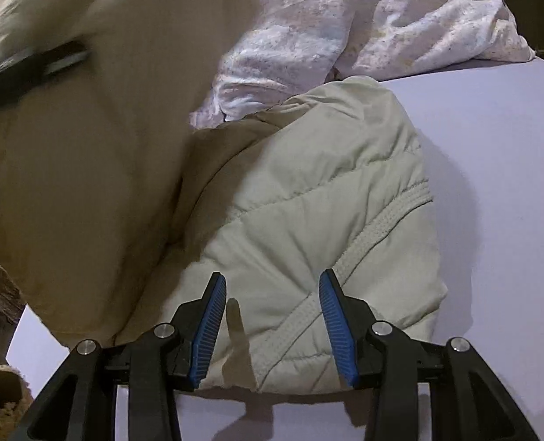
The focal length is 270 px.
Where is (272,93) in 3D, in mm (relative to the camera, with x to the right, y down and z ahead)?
(0, -211, 416)

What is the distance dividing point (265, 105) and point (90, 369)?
445 millimetres

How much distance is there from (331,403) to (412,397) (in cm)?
10.2

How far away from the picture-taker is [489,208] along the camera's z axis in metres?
0.15

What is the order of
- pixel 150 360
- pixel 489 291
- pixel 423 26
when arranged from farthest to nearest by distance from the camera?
pixel 423 26
pixel 489 291
pixel 150 360

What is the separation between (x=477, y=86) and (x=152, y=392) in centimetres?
42.6

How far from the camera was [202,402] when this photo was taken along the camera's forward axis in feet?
0.53

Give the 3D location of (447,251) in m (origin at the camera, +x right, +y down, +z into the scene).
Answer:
(0.119, 0.022, 0.156)

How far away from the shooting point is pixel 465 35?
10.08 inches

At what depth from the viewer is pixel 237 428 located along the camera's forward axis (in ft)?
0.45

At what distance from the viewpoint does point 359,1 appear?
29.1 centimetres

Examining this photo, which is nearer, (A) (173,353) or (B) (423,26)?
(A) (173,353)

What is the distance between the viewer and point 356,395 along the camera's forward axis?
0.13 meters

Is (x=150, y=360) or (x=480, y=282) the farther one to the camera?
(x=480, y=282)

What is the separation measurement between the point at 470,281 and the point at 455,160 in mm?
121

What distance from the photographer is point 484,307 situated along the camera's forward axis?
0.388ft

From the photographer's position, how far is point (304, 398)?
0.14m

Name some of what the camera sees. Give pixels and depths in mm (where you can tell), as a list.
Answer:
- crumpled pink-and-white duvet [362,5]: 297 mm
- jacket [318,224]
